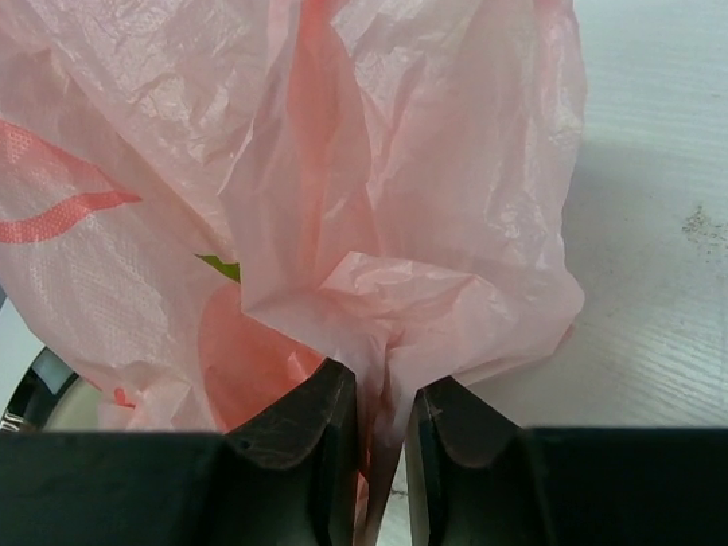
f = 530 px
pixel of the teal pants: not found
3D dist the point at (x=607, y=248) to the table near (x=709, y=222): 4 centimeters
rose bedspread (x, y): rose bedspread not found
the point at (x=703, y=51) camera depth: 21 centimeters
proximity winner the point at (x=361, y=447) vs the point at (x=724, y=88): the point at (x=361, y=447)
